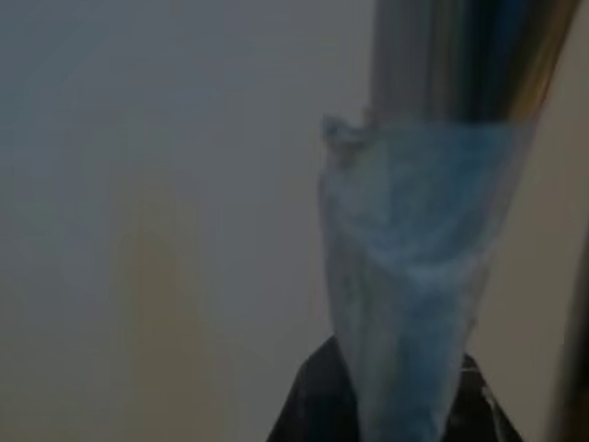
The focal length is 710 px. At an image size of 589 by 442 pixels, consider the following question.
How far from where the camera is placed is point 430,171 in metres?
0.061

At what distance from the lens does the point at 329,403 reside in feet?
0.249

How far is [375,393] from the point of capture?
0.067 m

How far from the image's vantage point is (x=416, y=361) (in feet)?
0.212

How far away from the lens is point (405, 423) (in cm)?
6.7

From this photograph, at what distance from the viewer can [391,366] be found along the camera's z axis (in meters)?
0.065

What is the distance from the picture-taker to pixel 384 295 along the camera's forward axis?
0.208 ft

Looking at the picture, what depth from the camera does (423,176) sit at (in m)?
0.062

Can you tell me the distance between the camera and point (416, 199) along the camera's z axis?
0.203 ft
